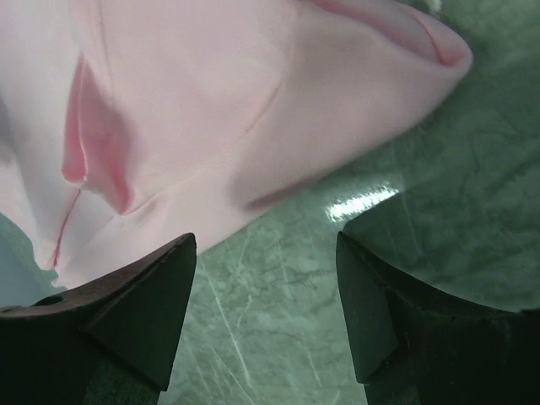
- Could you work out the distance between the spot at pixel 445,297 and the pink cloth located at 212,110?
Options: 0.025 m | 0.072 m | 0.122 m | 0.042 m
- 0.122 m
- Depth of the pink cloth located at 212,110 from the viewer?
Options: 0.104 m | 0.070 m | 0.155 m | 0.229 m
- 0.155 m
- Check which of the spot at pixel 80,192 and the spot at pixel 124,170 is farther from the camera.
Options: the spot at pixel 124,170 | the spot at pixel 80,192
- the spot at pixel 80,192
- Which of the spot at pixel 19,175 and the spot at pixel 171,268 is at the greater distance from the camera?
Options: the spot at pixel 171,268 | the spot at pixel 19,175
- the spot at pixel 19,175
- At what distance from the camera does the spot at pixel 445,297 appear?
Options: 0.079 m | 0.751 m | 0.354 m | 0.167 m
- 0.079 m
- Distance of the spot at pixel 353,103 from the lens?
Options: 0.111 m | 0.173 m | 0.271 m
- 0.111 m
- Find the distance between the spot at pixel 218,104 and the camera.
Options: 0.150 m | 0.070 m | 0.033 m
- 0.150 m
